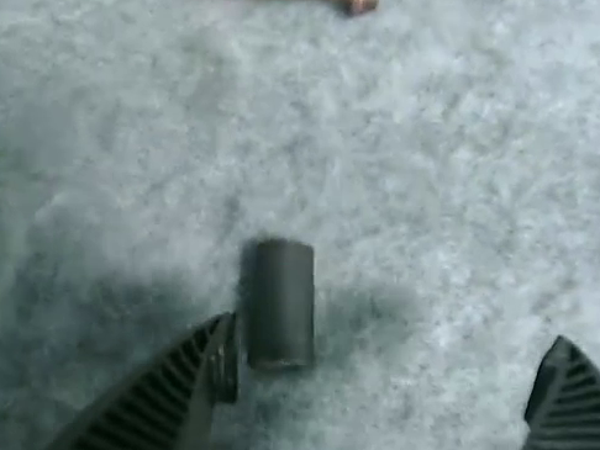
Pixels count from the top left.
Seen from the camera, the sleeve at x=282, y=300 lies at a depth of 15.2 centimeters.
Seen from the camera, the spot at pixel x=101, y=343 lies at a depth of 15.4 centimeters.
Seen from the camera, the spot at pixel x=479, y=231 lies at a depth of 17.1 centimeters.
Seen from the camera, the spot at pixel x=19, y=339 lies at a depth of 15.3 centimeters.
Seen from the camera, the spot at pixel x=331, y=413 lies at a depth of 15.1 centimeters.
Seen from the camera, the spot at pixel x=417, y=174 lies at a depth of 17.8 centimeters.
